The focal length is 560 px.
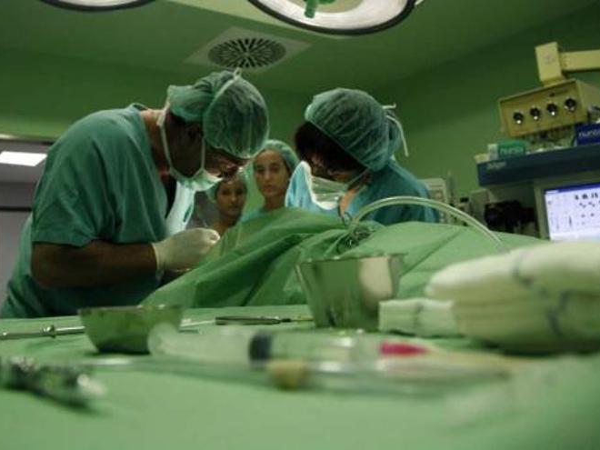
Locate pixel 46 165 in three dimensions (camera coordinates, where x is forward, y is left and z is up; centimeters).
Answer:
(131, 61, 14)

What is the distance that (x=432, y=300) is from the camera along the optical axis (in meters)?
0.48

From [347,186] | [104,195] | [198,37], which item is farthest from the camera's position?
[198,37]

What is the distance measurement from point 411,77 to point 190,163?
2640 millimetres

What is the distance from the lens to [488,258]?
381 mm

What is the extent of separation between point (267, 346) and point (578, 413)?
19cm

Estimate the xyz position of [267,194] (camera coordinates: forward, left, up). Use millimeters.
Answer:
(2683, 158, 150)

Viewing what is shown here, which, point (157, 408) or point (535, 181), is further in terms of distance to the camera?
point (535, 181)

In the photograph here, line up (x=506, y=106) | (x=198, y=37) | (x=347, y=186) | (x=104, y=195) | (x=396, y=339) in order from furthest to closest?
(x=198, y=37)
(x=506, y=106)
(x=347, y=186)
(x=104, y=195)
(x=396, y=339)

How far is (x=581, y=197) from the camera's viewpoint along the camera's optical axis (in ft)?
7.33

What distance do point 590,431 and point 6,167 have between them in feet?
18.8

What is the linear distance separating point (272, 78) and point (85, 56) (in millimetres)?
1165

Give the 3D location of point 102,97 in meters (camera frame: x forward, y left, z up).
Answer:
(3.18, 1.16, 0.75)

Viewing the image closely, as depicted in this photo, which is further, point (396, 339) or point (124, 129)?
point (124, 129)

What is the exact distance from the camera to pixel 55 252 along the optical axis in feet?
3.97

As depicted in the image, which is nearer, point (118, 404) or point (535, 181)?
point (118, 404)

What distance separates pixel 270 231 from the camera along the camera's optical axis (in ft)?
3.98

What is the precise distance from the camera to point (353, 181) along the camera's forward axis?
2.03 metres

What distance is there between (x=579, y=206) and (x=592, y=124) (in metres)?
0.32

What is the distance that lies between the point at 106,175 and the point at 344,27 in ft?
2.12

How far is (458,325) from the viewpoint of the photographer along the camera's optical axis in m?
0.42

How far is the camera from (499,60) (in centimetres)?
337

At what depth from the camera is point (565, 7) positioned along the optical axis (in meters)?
2.99
